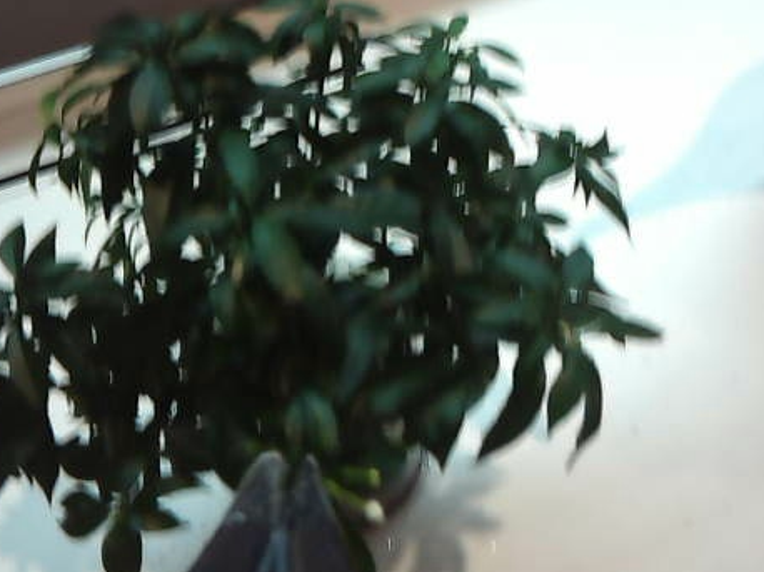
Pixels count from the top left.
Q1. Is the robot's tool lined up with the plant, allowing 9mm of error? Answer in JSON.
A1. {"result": false}

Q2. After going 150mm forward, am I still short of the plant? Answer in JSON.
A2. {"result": false}

